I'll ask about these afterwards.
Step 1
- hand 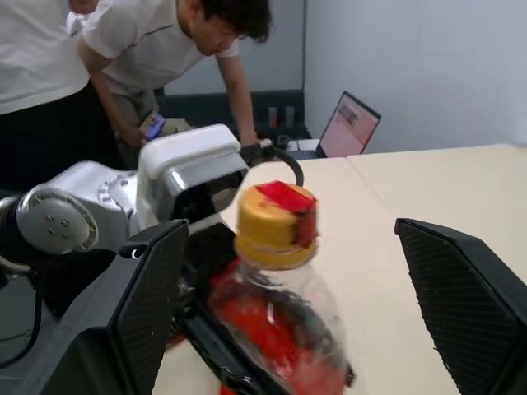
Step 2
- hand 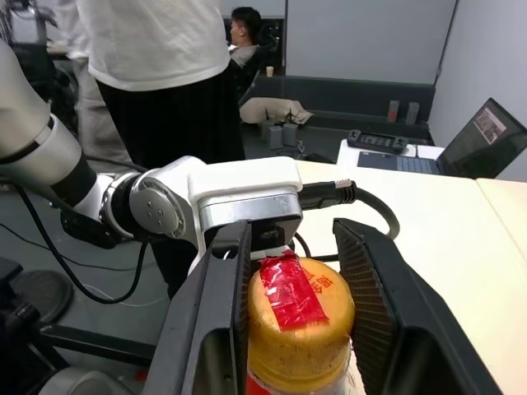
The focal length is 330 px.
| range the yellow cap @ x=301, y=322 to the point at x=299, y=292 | 0.008 m |
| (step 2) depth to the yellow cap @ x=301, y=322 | 0.077 m |
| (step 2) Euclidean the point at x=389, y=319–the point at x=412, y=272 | 0.013 m |
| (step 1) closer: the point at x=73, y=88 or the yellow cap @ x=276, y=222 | the yellow cap @ x=276, y=222 |
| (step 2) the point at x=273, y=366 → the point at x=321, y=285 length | 0.024 m |
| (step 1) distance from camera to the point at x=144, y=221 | 0.175 m |
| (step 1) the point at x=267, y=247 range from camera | 0.116 m |
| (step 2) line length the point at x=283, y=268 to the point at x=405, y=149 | 1.152 m |
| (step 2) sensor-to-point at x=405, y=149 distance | 1.113 m |
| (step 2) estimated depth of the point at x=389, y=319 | 0.063 m |
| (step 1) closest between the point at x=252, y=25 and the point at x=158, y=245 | the point at x=158, y=245 |
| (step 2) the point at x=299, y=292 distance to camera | 0.084 m |
